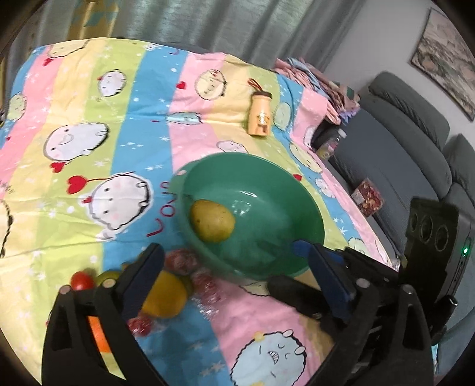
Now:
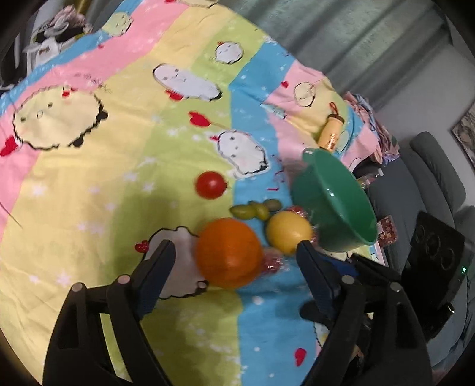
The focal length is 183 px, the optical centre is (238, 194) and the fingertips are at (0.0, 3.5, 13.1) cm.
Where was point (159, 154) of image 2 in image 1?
[43, 243]
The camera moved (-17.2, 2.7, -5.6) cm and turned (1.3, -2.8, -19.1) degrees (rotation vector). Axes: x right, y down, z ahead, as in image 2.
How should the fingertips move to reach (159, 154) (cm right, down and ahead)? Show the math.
Same point in image 1: (43, 243)
Lens distortion: too large to triangulate
Depth ≈ 19.9 cm
Right of the camera ≈ -9.3 cm
Down from the camera ≈ -4.7 cm
Offset = (right, down, depth) - fingertips = (-9.3, -4.7, 19.9) - (0.0, 3.5, 13.1) = (-9.3, -8.2, 6.8) cm
Between the fingers? no
